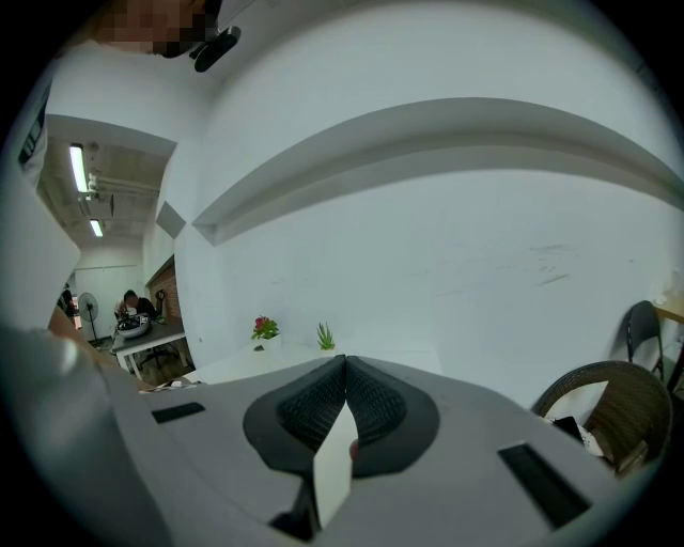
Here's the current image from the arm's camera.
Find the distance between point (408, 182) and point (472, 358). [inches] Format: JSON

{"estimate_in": 25.2}

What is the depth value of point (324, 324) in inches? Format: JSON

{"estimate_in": 24.9}

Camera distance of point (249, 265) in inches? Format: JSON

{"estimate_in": 31.0}

